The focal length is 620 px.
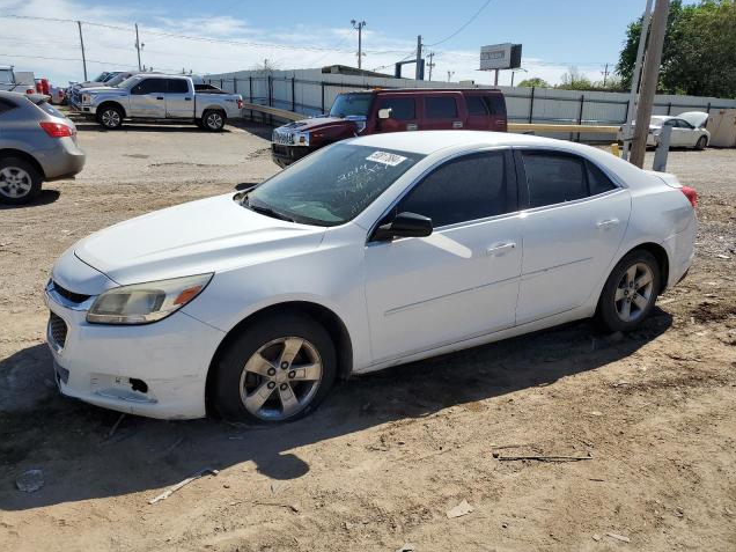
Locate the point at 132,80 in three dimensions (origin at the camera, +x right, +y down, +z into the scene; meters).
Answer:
(-8.55, -7.10, 22.35)

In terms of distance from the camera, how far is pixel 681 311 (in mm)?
5473

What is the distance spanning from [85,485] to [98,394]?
46 centimetres

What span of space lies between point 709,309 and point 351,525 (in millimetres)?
4241

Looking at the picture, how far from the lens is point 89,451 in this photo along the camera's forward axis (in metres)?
3.25

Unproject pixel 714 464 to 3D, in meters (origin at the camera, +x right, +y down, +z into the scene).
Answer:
(1.84, 1.00, 3.28)

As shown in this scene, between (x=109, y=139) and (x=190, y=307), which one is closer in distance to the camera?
(x=190, y=307)

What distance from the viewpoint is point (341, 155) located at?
446 cm

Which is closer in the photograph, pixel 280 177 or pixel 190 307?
pixel 190 307

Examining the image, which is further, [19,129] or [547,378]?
[19,129]

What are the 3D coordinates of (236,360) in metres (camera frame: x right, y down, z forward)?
(-0.69, 0.44, 3.23)

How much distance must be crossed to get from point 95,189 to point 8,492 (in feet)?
29.2

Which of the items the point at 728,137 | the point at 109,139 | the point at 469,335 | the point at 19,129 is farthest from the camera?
the point at 728,137

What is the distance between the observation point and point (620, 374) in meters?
4.31

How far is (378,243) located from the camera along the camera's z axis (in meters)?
3.60

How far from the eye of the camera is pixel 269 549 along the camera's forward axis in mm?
2599

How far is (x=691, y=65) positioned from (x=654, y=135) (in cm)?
2813

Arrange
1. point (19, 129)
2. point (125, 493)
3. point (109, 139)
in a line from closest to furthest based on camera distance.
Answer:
1. point (125, 493)
2. point (19, 129)
3. point (109, 139)

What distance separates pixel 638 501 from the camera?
295 centimetres

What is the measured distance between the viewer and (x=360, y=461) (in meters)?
3.25

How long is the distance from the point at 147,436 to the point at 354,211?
1743 mm

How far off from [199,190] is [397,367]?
7729 mm

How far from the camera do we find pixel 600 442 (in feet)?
11.3
